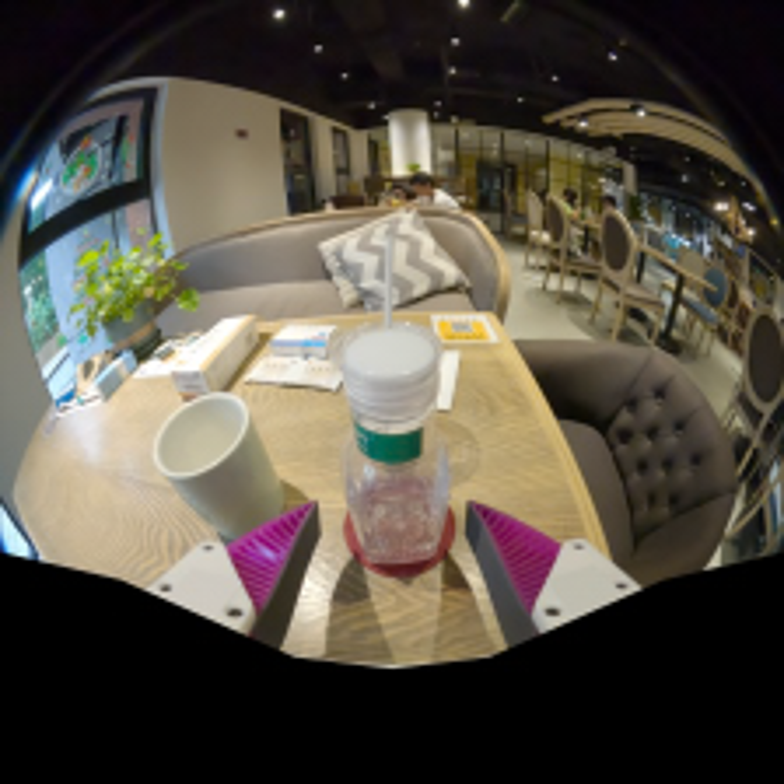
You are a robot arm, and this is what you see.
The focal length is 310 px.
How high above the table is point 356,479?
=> Roughly 10.3 cm
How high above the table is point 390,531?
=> Roughly 6.7 cm
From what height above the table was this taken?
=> Roughly 22.8 cm
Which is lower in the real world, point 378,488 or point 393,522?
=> Point 393,522
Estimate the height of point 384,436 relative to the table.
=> Roughly 13.6 cm
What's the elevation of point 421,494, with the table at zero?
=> Roughly 9.8 cm
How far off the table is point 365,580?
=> Roughly 0.0 cm
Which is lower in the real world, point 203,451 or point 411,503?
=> Point 203,451
